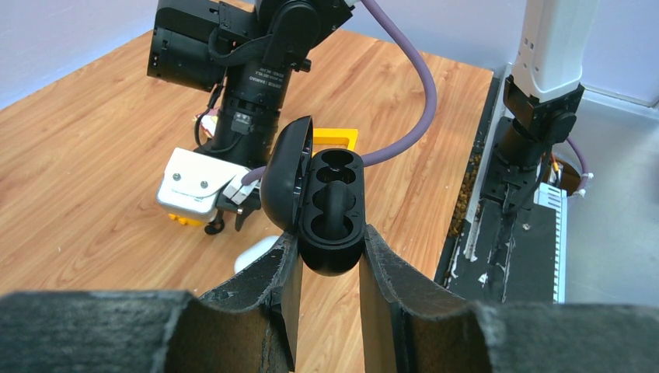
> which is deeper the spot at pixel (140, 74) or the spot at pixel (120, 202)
The spot at pixel (140, 74) is further.
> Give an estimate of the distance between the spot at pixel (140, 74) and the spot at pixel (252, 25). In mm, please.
449 mm
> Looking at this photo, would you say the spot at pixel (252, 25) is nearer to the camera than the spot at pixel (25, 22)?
Yes.
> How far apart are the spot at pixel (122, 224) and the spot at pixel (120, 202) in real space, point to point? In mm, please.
I'd say 38 mm.
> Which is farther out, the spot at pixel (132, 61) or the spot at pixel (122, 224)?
I think the spot at pixel (132, 61).
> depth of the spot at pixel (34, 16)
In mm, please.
The depth is 540 mm.
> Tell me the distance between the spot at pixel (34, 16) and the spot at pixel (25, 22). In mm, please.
They're about 17 mm apart.
